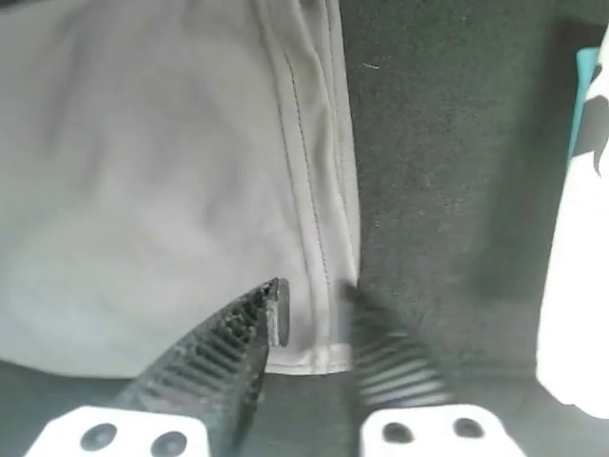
| farther from lens, point column 427, row 37 or the stitched hem at column 324, row 239 | point column 427, row 37 |
| shallower of point column 539, row 195 and point column 199, row 215 | point column 199, row 215 |
| d(the stitched hem at column 324, row 239, point column 539, row 195) (cm) | 10.5 |
| depth order point column 205, row 291 vs point column 532, row 44 - farther | point column 532, row 44 |
| camera range to point column 376, row 25 (cm) | 18.4 |
| point column 293, row 137 observed depth (cm) | 15.2 |
